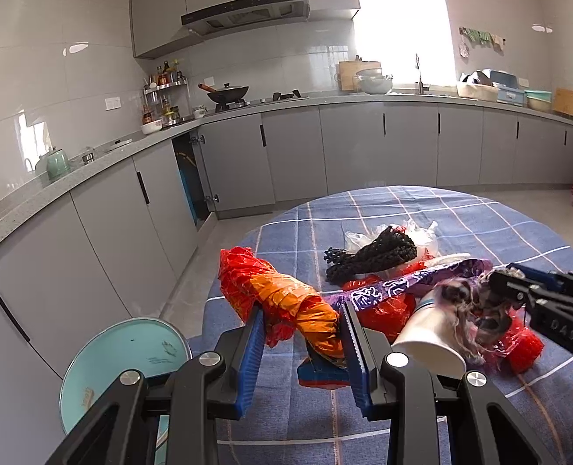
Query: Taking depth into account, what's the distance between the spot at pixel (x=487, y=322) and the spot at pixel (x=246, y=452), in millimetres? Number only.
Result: 220
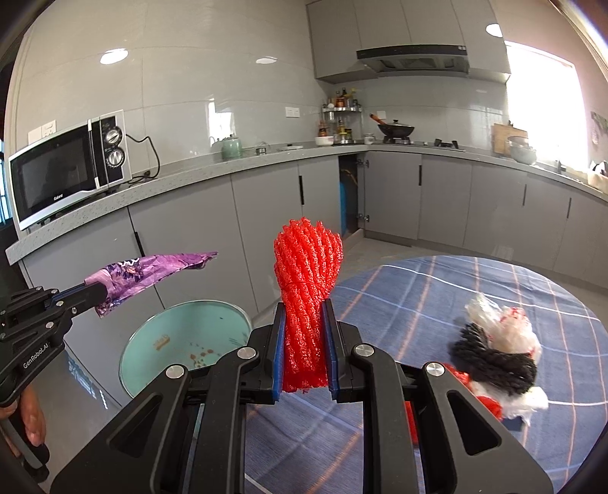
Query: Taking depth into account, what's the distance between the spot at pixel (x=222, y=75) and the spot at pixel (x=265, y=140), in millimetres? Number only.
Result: 600
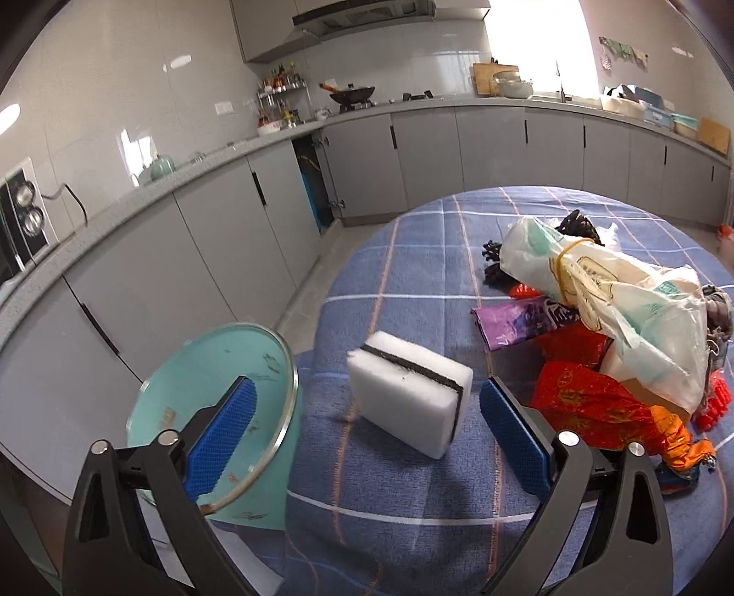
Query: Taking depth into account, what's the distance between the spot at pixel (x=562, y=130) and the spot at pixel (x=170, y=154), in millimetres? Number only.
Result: 2226
